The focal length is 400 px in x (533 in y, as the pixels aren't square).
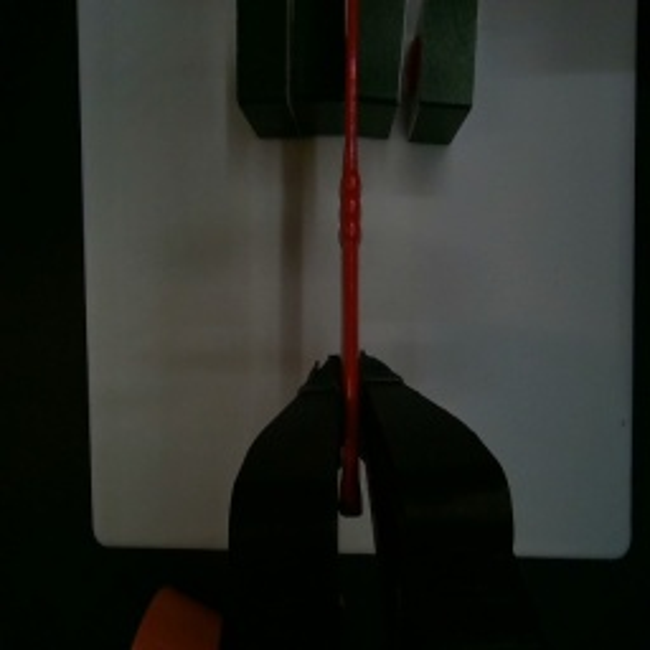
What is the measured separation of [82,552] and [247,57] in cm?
19.7

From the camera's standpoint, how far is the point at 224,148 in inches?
7.63

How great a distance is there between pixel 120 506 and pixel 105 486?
0.011 m

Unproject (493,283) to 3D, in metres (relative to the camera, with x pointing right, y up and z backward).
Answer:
(0.079, 0.015, -0.189)

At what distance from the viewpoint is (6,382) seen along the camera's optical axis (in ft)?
0.671

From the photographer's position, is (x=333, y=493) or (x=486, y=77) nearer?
(x=333, y=493)

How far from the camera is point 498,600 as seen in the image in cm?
6.6

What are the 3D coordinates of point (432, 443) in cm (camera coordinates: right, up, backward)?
(2.2, -1.8, -8.2)

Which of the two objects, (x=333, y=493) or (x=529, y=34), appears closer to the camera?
(x=333, y=493)

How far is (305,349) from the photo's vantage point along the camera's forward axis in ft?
0.634

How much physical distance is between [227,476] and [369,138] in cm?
14.1

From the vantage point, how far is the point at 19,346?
0.203 m

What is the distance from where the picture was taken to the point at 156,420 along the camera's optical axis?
0.198m

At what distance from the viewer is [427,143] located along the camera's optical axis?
186 mm

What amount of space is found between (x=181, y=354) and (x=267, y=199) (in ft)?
0.235

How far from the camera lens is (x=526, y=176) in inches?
7.34

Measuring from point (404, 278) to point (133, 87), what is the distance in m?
0.152

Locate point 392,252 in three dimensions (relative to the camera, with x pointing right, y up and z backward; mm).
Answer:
(31, 26, -191)

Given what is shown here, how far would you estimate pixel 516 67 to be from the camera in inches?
7.31

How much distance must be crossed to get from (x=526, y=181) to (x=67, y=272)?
0.753 feet
